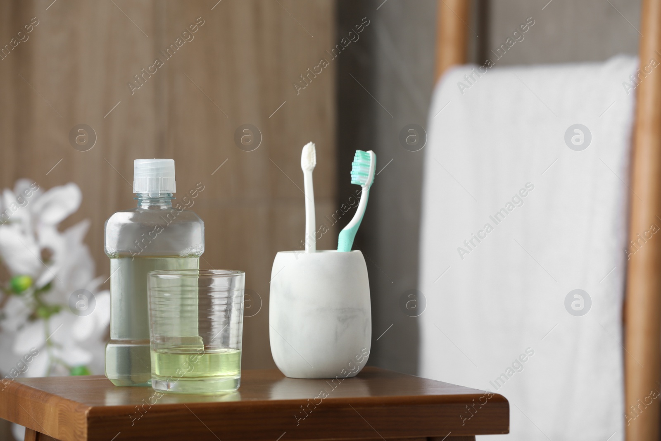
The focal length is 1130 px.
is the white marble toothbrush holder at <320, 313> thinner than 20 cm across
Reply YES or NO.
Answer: YES
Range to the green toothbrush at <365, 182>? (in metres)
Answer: ~0.956 m
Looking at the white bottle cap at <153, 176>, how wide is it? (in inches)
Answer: ~1.3 in
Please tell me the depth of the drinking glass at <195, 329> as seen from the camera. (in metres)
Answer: ~0.846 m
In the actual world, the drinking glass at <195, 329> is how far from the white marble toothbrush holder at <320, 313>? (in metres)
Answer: ~0.125 m
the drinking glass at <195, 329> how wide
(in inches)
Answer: ~2.7 in
